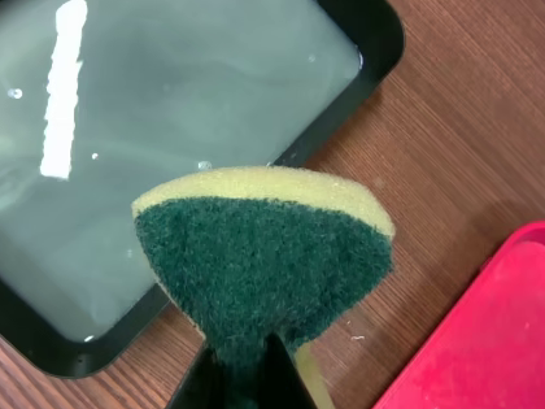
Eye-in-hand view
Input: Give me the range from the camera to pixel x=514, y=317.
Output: 307 millimeters
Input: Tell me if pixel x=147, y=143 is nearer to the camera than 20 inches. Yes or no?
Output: yes
